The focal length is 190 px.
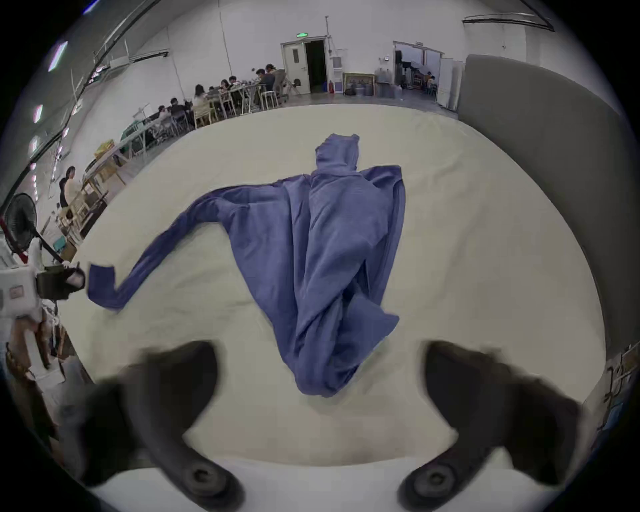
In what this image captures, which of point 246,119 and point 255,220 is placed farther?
point 246,119

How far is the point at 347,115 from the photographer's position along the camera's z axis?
2.209 ft

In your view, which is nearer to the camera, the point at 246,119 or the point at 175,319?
the point at 175,319

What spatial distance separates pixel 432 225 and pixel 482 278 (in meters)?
0.109

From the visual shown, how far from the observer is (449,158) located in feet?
1.317

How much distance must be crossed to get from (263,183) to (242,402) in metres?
0.370

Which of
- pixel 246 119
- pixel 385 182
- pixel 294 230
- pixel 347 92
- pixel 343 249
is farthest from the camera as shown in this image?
pixel 347 92

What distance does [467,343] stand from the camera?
15.6 centimetres

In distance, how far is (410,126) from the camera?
22.74 inches

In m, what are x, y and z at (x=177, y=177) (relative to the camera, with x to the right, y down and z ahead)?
(-0.471, -0.263, 0.478)

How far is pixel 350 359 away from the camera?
0.486 ft

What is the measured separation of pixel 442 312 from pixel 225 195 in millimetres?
381

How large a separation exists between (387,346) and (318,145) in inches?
19.38

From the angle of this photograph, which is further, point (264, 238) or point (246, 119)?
point (246, 119)

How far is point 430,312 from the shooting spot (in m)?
0.185

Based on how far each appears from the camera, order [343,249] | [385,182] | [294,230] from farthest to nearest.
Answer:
[385,182] > [294,230] > [343,249]

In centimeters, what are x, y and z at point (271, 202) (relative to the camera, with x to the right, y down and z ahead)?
(-8.4, -9.4, 31.2)

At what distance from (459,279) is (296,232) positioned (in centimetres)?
22.7

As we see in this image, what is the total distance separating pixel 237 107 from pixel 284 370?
616.3cm

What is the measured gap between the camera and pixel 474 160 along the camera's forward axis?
40.5cm

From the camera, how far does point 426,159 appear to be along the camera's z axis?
389 millimetres

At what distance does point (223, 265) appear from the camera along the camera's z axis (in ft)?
0.804

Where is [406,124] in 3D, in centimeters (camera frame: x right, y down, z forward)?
(34.8, -53.3, 59.2)
